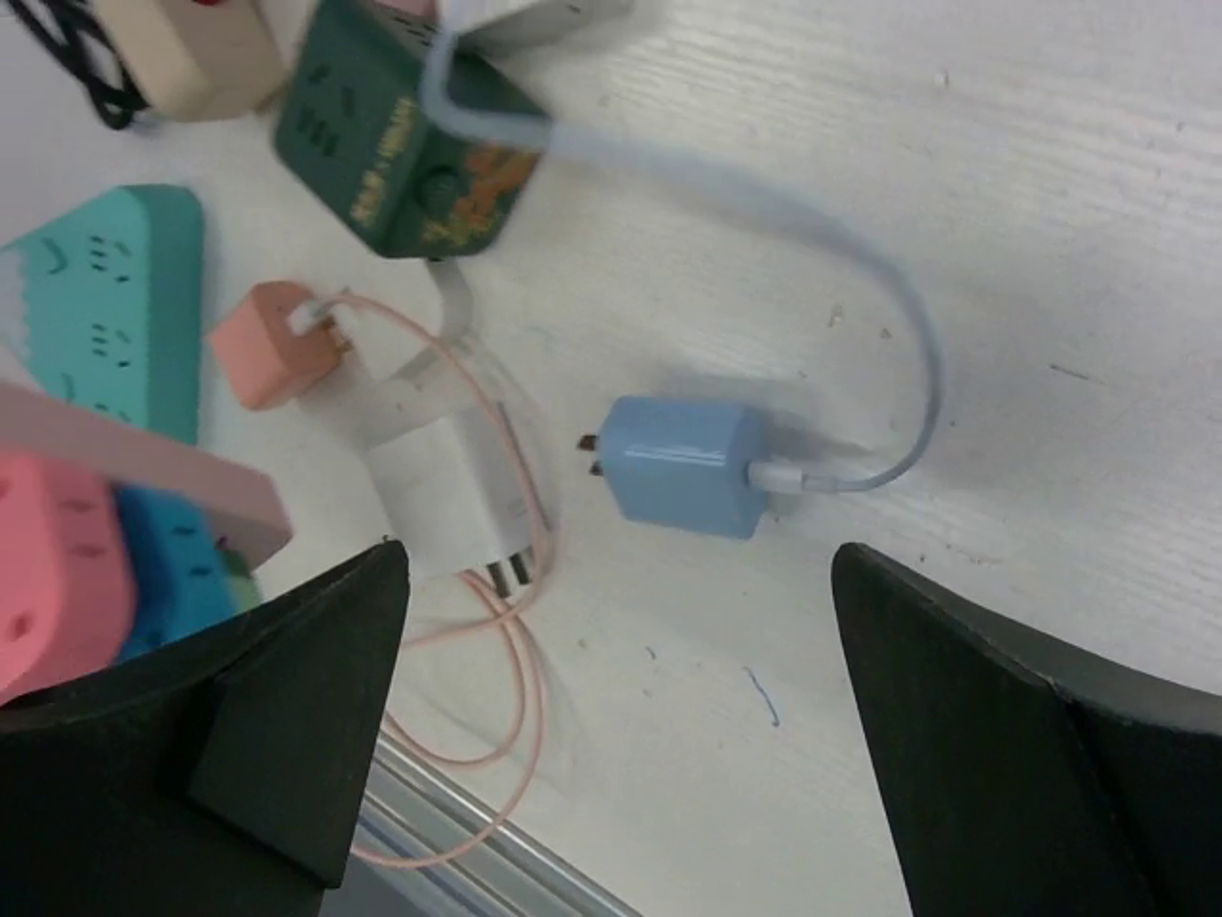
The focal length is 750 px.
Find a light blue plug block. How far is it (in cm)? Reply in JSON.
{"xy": [673, 457], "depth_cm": 21.3}
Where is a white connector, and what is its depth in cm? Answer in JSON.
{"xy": [447, 486], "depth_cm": 27.0}
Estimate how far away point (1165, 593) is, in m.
0.20
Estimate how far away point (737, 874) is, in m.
0.29
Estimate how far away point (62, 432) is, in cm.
18.9
